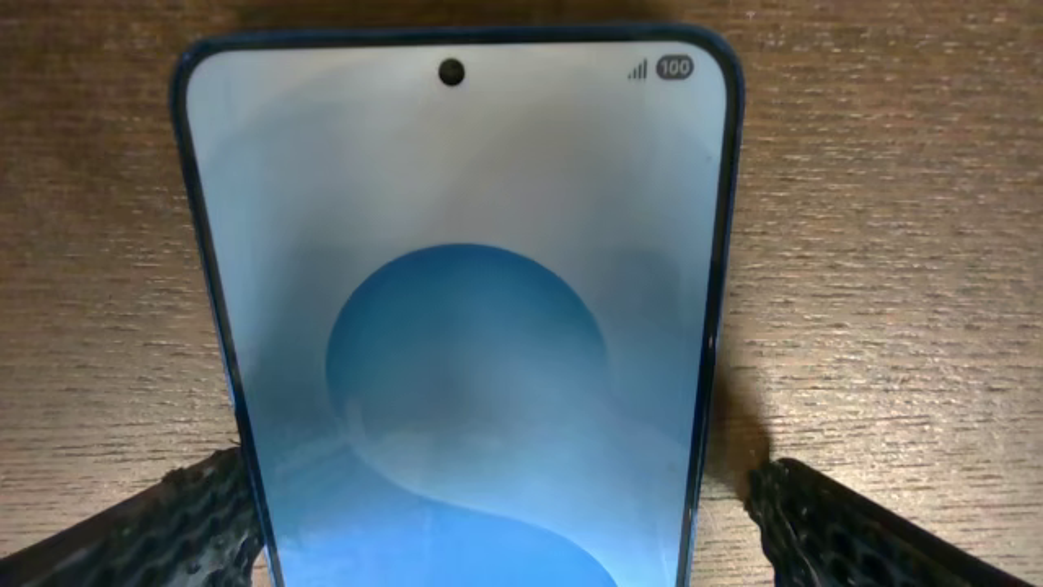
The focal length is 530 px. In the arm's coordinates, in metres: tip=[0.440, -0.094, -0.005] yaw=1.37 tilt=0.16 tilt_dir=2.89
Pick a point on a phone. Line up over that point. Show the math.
Phone: pixel (462, 185)
Going straight down, the gripper lands at: (517, 481)
Error right in the image ≈ -0.008 m
Error up in the image ≈ 0.054 m
Image right, in the arm's axes = (cos(yaw), sin(yaw)) = (cos(1.37), sin(1.37)) = (0.199, 0.980)
Image up, in the arm's axes = (-sin(yaw), cos(yaw)) = (-0.980, 0.199)
Move = error right * image right + error up * image up = -0.008 * (0.199, 0.980) + 0.054 * (-0.980, 0.199) = (-0.055, 0.003) m
New position = tip + move = (0.440, -0.094) + (-0.055, 0.003) = (0.385, -0.091) m
Length of the move = sqrt((-0.055)^2 + 0.003^2) = 0.055 m
Lined up to begin with (within 0.02 m)? 0.055 >= 0.02, so no
